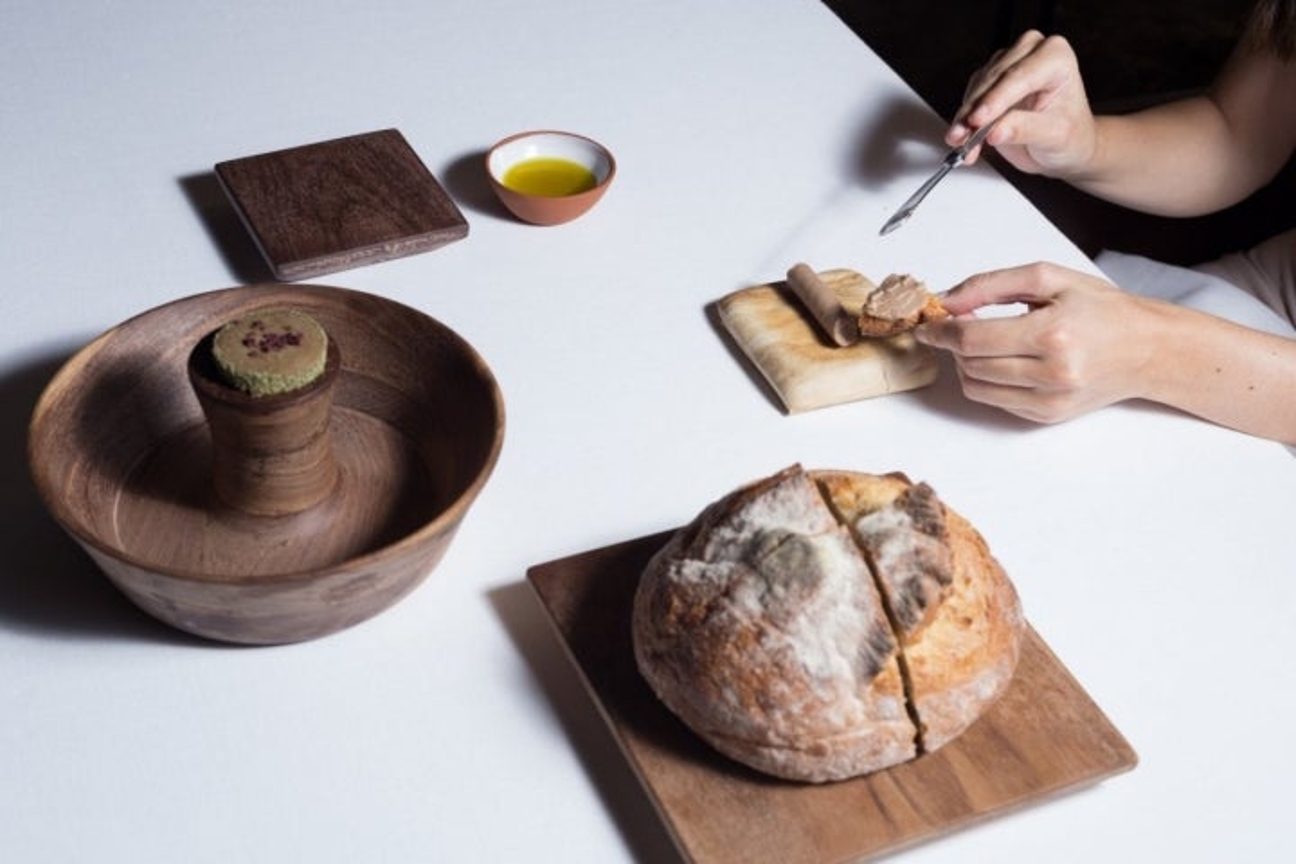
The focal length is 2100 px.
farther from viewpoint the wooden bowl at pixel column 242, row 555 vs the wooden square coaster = the wooden square coaster
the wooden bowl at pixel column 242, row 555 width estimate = 0.229 meters
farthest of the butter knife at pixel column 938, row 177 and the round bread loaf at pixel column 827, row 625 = the butter knife
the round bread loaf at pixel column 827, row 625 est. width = 0.171 meters
